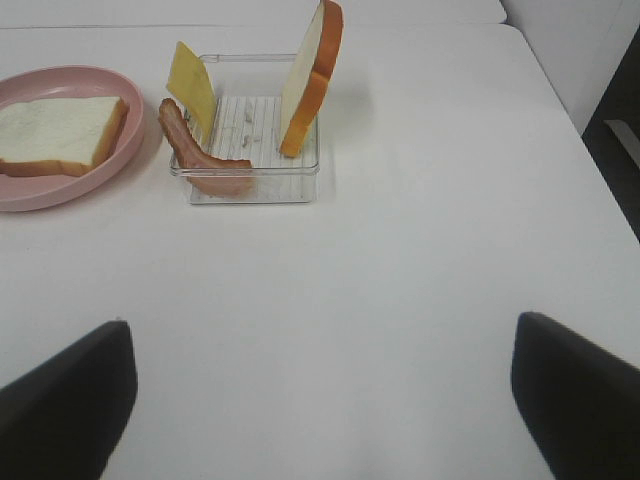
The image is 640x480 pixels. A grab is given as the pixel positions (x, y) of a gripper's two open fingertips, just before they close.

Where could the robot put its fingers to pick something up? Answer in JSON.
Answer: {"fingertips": [[226, 206], [253, 154]]}

